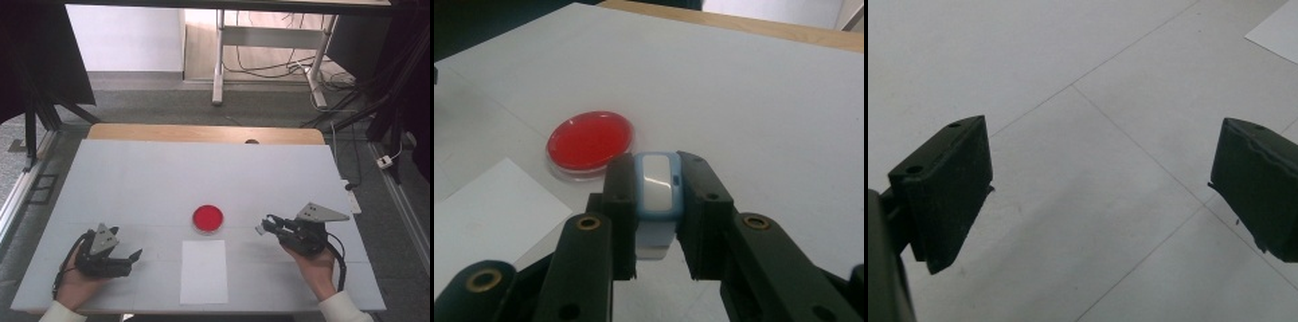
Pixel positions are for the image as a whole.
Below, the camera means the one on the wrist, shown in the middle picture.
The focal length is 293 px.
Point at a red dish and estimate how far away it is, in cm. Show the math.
Location: (590, 142)
Edges: (556, 168), (622, 116)
Size in the image = √((622 − 556)² + (168 − 116)²) = 84 px
Physical size ≈ 7.7 cm
Depth = focal length × physical size ÷ size in the image = 293 × 7.7 ÷ 84 = 26.9 cm
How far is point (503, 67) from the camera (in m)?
0.433
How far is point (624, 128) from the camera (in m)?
0.259
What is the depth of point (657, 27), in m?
0.452
